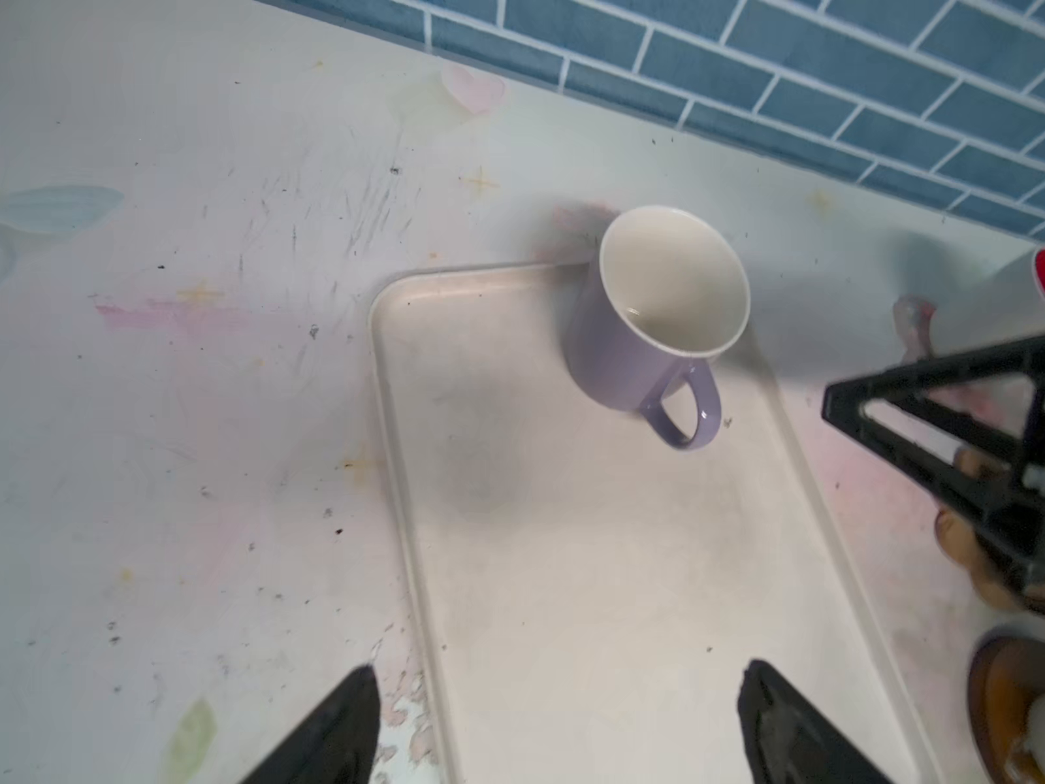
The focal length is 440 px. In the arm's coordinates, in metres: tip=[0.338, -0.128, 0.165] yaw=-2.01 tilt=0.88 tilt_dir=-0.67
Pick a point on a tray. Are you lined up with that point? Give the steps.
Tray: at (614, 564)
Going straight down, the gripper lands at: (483, 629)
Error right in the picture ≈ 0.076 m
Error up in the picture ≈ 0.031 m
Picture right, in the arm's axes = (cos(yaw), sin(yaw)) = (cos(-2.01), sin(-2.01)) = (-0.425, -0.905)
Picture up, in the arm's axes = (-sin(yaw), cos(yaw)) = (0.905, -0.425)
Move = error right × picture right + error up × picture up = 0.076 × (-0.425, -0.905) + 0.031 × (0.905, -0.425) = (-0.004, -0.082) m
Target = tip + move = (0.338, -0.128) + (-0.004, -0.082) = (0.334, -0.210) m
Distance to move = √((-0.004)² + (-0.082)²) = 0.082 m
Lined up (within 0.02 m)? 0.082 ≥ 0.02, so no
